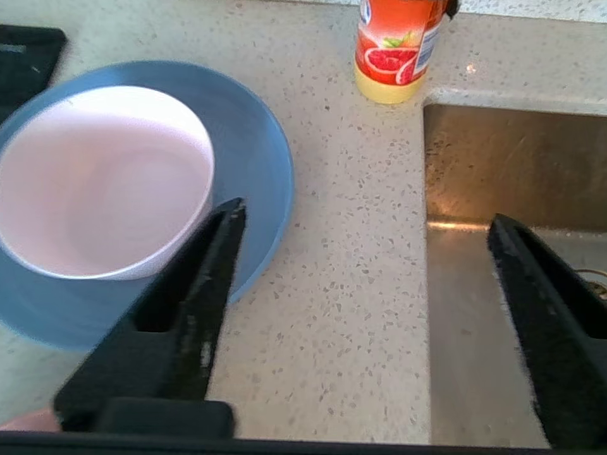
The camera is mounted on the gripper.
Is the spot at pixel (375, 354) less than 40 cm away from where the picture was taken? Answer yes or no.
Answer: Yes
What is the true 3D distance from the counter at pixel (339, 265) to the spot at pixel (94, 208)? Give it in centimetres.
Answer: That's roughly 14.3 cm.
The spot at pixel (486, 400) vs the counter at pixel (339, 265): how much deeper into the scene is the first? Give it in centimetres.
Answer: That's about 17.5 cm.
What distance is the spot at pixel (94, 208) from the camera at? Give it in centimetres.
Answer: Around 24.1 cm.
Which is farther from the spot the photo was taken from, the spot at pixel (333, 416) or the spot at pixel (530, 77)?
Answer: That's the spot at pixel (530, 77).
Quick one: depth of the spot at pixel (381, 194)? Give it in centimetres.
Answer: I'd say 26.0 cm.
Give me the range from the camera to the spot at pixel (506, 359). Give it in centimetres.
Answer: Roughly 43.3 cm from the viewpoint.
